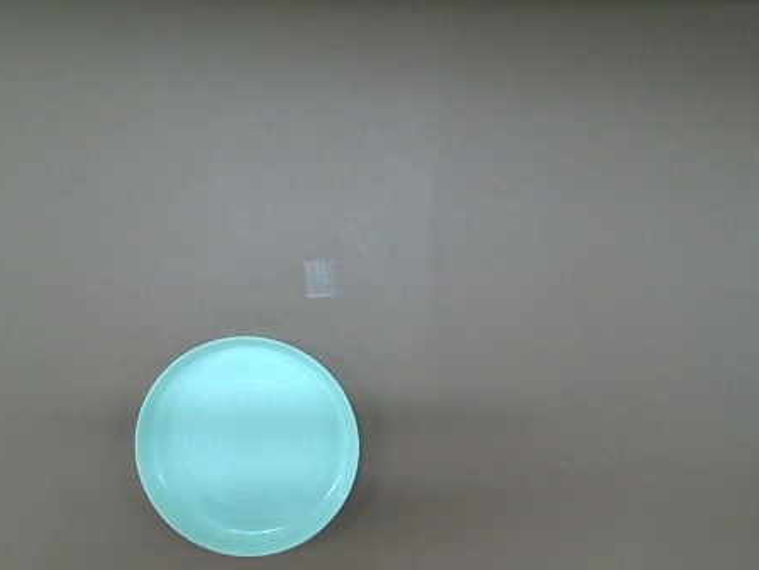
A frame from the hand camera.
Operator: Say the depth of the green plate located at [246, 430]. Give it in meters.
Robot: 0.556 m.
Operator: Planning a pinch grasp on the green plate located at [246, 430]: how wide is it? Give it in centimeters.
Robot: Around 18.6 cm, I'd say.
